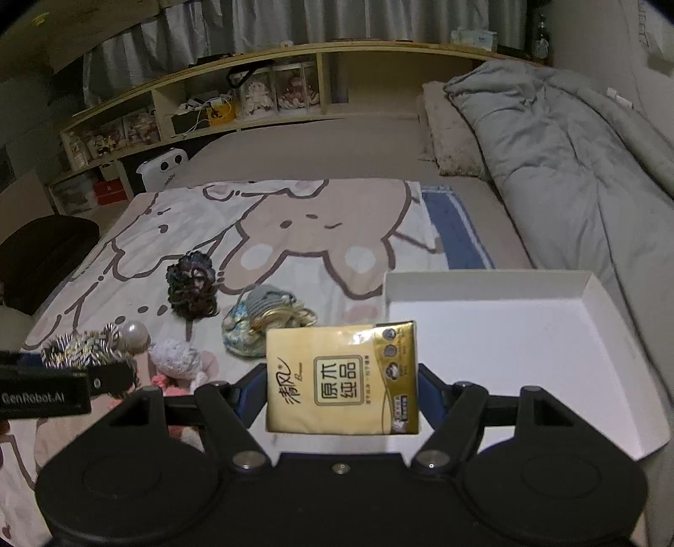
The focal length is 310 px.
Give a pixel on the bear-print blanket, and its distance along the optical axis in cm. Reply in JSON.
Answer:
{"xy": [295, 236], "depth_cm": 53.0}

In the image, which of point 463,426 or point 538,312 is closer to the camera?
point 463,426

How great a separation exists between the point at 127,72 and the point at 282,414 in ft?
6.255

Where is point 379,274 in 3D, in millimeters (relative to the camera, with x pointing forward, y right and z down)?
(448, 51, -26)

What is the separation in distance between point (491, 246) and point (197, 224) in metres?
0.571

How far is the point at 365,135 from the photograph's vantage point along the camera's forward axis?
90.7 centimetres

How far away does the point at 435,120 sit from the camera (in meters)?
0.763

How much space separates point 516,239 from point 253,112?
1.093 meters

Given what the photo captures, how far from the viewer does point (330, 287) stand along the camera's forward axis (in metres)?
0.438

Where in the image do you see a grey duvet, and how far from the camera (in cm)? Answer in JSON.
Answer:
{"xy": [569, 147], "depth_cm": 50.3}

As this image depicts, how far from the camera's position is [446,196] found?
607 millimetres

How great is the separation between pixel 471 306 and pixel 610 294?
0.216 metres

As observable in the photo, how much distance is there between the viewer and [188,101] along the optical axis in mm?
1097

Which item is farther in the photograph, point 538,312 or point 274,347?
point 538,312

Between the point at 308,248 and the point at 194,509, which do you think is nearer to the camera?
the point at 194,509

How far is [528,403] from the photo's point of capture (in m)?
0.073

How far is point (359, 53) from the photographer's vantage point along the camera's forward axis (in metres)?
1.033

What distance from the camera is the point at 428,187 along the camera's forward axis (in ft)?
2.169

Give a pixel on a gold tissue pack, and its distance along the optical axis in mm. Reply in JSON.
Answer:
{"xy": [342, 381], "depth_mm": 126}

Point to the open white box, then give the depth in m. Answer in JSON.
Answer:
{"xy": [527, 337], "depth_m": 0.344}

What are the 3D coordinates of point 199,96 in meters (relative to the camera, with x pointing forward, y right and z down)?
(1.124, -0.664, -0.901)
